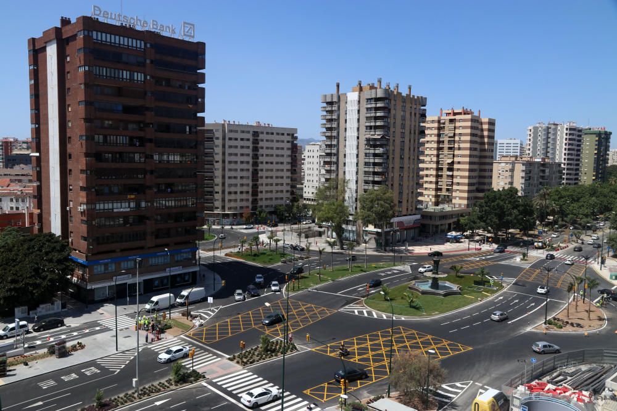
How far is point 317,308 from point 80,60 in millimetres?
53747

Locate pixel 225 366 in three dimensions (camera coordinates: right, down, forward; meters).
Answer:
(-9.47, 18.44, 55.62)

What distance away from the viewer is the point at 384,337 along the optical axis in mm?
64125

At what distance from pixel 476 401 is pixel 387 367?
46.4ft

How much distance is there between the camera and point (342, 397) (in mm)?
42844

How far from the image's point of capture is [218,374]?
53.5 metres

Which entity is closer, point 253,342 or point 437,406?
point 437,406

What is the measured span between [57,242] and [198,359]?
34.8 m

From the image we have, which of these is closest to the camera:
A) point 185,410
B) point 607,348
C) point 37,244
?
point 185,410

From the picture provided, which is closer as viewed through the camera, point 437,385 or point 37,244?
point 437,385

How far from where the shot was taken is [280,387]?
49.8 meters

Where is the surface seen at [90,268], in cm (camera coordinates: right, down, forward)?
(-3470, 1001, 7756)

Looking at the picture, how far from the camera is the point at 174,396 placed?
48.6m

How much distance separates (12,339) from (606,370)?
233 ft

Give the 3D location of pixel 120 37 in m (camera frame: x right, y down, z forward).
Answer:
(-30.54, -27.30, 79.00)

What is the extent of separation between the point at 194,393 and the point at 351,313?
1244 inches

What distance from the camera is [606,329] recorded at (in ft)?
223

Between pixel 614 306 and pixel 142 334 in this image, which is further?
pixel 614 306

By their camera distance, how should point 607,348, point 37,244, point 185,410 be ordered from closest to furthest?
point 185,410 → point 607,348 → point 37,244

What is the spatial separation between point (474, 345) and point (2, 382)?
54.4 m

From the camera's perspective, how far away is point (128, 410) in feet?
151

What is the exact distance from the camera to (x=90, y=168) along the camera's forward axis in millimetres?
76938

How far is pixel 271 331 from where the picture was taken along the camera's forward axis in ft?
219
